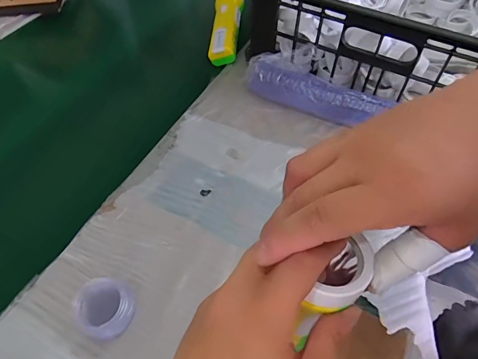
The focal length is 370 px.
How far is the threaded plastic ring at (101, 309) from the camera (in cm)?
33.7
